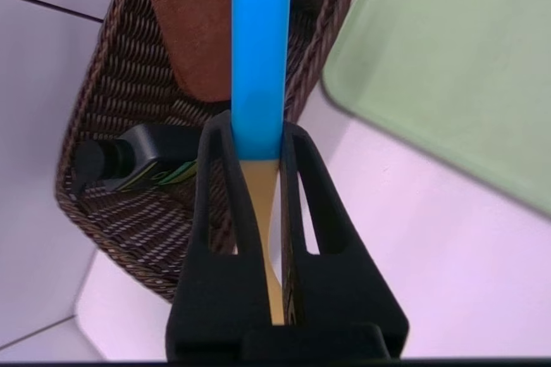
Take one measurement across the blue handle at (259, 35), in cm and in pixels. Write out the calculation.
Real size ≈ 1.4 cm
Edge pixels: (231, 35), (287, 36)
Size in pixels = √((287 - 231)² + (36 - 35)²) = 56 px
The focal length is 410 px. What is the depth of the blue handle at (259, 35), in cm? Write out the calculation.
Depth = focal length × real size / size in pixels = 410 × 1.4 / 56 = 10.2 cm
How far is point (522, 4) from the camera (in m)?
0.286
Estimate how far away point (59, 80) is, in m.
0.362
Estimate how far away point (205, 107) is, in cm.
42.6
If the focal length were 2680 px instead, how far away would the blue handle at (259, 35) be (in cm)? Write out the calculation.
Depth = focal length × real size / size in pixels = 2680 × 1.4 / 56 = 67.0 cm
